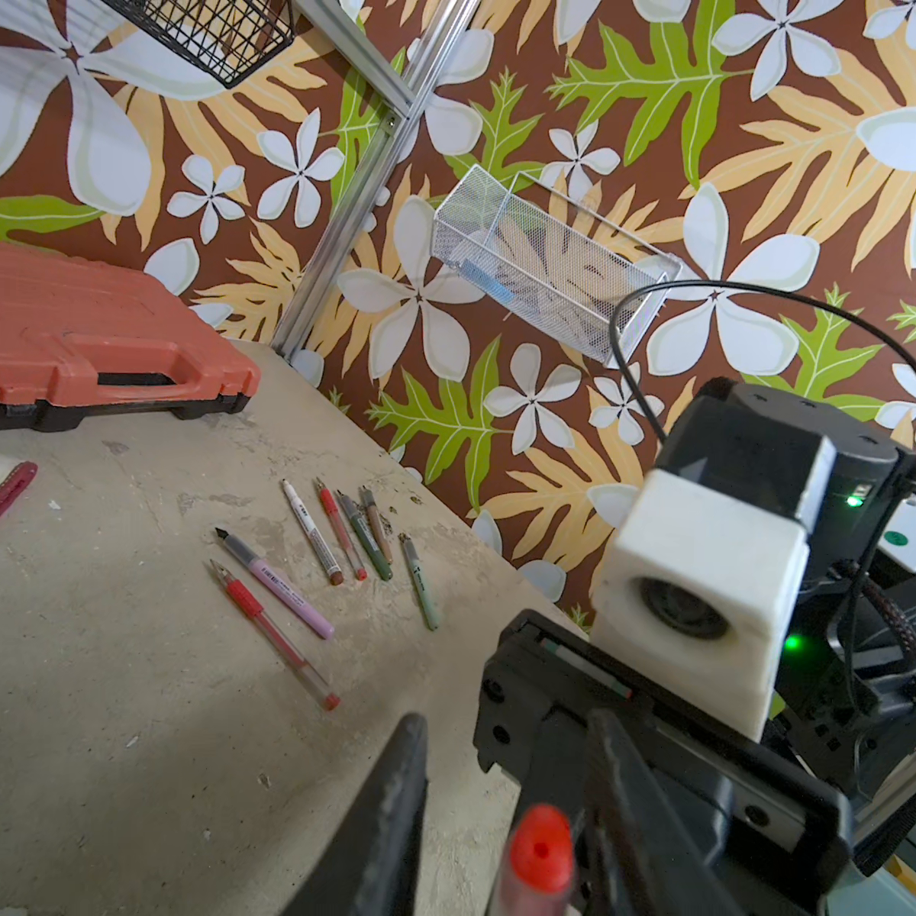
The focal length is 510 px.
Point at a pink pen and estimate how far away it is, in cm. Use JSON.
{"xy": [237, 545], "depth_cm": 40.5}
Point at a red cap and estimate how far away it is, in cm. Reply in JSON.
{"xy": [542, 850], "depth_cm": 8.1}
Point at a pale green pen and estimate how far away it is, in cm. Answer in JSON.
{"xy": [410, 551], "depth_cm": 55.3}
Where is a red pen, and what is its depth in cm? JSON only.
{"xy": [328, 501], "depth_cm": 53.2}
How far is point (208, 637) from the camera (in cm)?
33.6
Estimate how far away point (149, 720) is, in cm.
27.7
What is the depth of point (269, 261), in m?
0.726
